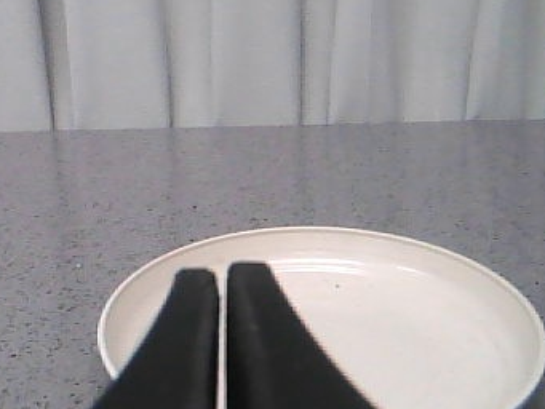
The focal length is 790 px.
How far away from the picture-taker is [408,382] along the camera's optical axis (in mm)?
356

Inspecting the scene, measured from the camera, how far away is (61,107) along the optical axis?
0.773m

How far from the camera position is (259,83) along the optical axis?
2.504 ft

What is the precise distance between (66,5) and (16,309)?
1.247 feet

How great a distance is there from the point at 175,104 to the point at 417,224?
32.8 centimetres

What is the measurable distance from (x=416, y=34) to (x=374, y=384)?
476 millimetres

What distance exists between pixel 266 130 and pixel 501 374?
44.2 centimetres

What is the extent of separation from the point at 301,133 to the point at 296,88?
0.180 ft

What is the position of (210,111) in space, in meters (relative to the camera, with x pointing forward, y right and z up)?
(0.775, -0.061, 0.091)

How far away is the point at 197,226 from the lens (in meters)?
0.537

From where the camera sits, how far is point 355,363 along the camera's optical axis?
1.216ft

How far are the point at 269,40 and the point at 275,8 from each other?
3.1 cm

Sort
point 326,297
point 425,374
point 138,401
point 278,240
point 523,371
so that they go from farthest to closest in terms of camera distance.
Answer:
point 278,240, point 326,297, point 425,374, point 523,371, point 138,401

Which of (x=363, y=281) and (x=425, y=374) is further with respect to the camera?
(x=363, y=281)

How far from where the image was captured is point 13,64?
74.7 centimetres

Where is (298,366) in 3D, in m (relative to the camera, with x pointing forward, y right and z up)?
(0.091, 0.003, -0.018)

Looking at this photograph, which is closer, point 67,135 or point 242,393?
point 242,393

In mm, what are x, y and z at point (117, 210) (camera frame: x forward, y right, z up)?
(569, -111, -4)

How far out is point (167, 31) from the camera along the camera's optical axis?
75.3cm

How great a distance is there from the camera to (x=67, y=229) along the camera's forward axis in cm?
53.7

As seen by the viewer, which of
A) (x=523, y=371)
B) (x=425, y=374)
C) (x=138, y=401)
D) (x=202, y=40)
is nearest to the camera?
(x=138, y=401)

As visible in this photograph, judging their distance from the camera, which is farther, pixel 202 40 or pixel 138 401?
pixel 202 40

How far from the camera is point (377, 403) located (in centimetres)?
34.4
